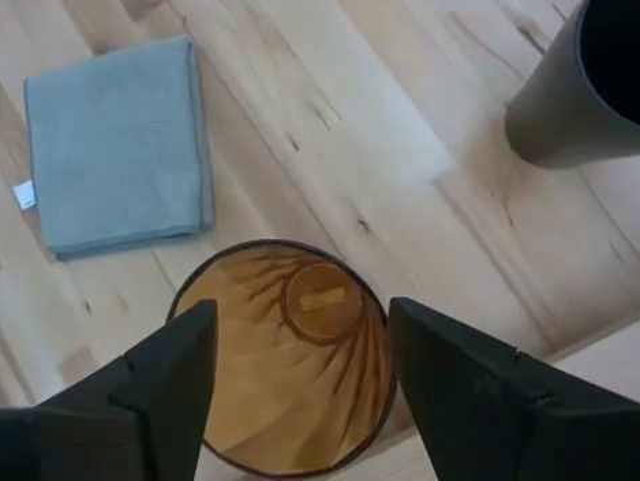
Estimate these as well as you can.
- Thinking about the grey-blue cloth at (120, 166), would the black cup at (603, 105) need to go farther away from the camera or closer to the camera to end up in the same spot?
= farther
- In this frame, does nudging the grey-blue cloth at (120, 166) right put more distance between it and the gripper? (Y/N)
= N
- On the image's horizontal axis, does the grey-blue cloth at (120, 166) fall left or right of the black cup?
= left
